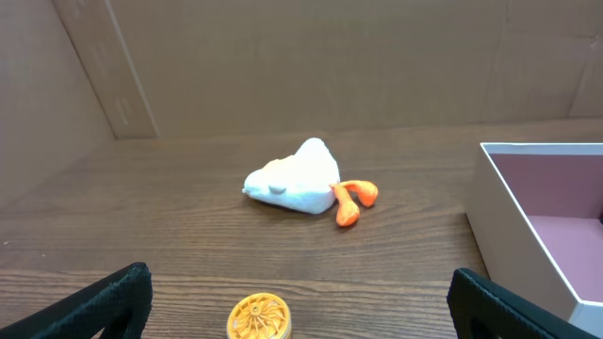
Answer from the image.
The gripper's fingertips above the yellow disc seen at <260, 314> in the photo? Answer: yes
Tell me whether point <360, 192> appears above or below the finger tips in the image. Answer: above
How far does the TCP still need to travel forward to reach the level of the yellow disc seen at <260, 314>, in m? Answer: ~0.099 m
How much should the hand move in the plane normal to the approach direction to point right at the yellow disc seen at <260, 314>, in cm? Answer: 3.4 cm left; 14.1 cm down
